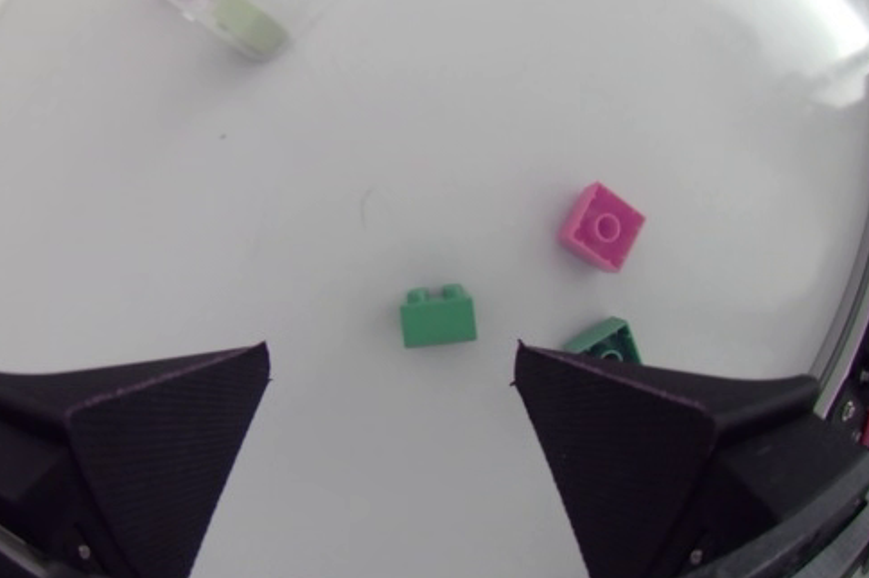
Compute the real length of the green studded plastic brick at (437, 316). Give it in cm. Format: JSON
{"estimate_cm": 3.1}
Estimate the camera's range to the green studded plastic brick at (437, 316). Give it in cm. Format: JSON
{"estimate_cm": 16.9}
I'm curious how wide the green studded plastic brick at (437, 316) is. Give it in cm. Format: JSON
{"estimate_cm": 2.1}
